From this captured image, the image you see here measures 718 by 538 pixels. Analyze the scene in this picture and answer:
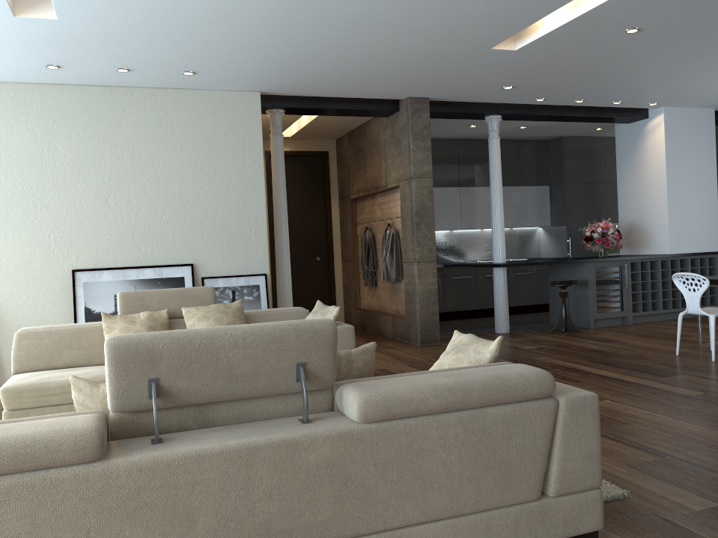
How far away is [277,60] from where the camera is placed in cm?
620

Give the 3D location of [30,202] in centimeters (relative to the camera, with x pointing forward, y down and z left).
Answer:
(658, -66, 324)

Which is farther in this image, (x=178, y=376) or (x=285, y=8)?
(x=285, y=8)

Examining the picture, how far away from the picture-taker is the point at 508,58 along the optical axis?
646 centimetres

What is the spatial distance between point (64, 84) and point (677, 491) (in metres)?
6.39

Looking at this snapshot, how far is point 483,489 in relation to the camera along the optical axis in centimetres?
241

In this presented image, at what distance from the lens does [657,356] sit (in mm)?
6555

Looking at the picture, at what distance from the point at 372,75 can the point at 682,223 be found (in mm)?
5238

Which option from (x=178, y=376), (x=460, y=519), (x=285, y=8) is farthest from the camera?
(x=285, y=8)

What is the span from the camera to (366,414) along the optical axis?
2.26 metres

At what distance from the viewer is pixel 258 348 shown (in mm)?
2302

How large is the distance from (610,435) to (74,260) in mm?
5270

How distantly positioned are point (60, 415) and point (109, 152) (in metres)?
5.14

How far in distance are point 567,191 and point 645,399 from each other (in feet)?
23.1

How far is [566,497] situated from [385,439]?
31.4 inches

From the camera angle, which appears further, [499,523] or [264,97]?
[264,97]

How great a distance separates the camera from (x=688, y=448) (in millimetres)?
3676

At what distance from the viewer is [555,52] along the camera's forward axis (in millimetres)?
6305

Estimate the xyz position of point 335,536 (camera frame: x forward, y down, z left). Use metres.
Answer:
(2.23, 0.90, 0.08)

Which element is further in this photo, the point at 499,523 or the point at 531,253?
the point at 531,253

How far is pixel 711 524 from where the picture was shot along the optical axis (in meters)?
2.70

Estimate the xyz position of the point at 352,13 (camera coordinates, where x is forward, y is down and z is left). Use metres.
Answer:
(5.04, -1.95, 0.05)

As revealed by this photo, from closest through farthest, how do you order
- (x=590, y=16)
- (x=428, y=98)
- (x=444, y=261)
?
1. (x=590, y=16)
2. (x=428, y=98)
3. (x=444, y=261)
